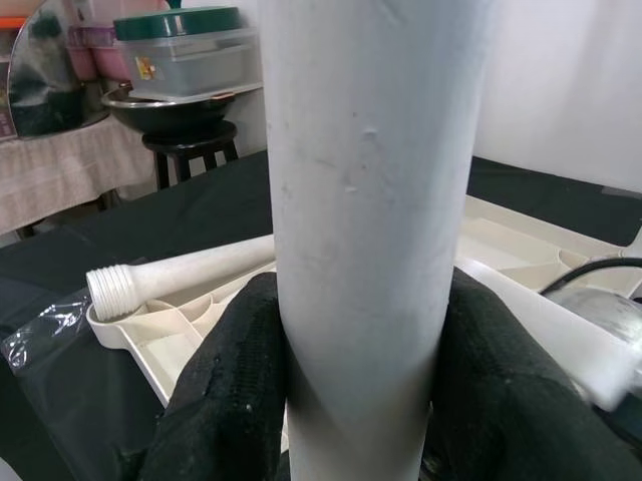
<question>Which object has the greater depth, the spot at pixel (x=94, y=194) or the leg seen at (x=361, y=201)? Answer in a sentence.</question>
<answer>I think the spot at pixel (x=94, y=194).</answer>
<question>Depth estimate for the spot at pixel (x=164, y=348), please. Use centimeters. Tell me briefly.</question>
<answer>Looks like 33.7 centimeters.</answer>
<question>Can you see whether the spot at pixel (x=17, y=29) or the spot at pixel (x=388, y=239) is farther from the camera? Tell me briefly.</question>
<answer>The spot at pixel (x=17, y=29).</answer>
